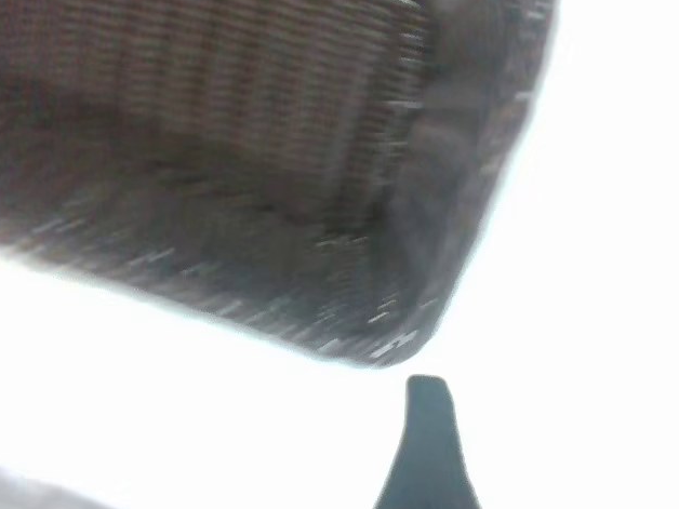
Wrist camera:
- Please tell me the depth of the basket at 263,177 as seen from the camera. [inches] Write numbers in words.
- fourteen inches
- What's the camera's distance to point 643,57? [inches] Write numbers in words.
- thirteen inches
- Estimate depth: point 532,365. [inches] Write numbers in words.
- fifteen inches
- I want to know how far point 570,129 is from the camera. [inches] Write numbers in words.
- fourteen inches
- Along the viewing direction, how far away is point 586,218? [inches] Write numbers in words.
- fourteen inches
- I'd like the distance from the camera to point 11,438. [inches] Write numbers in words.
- seventeen inches
